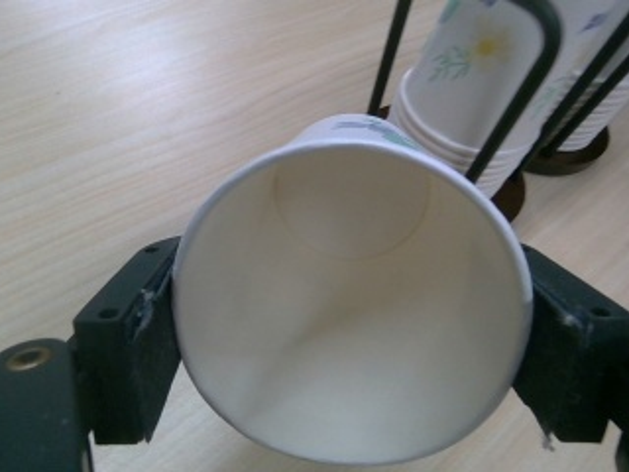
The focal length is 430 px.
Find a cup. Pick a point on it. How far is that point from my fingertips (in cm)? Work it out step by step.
Where the fingertips would meet: pixel (329, 260), depth ≈ 11.2 cm
Cup: pixel (352, 280), depth ≈ 11.7 cm
Forward = object depth − fingertip depth = 11.7 − 11.2 = 0.5 cm
Right of the fingertips ≈ 0.7 cm
Down from the fingertips ≈ 0.6 cm
Straight-line distance = √(forward² + right² + down²) = √(0.5² + 0.7² + 0.6²) = 1.0 cm
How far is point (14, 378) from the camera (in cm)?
6.0
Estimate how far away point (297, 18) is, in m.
0.345
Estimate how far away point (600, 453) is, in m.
0.180
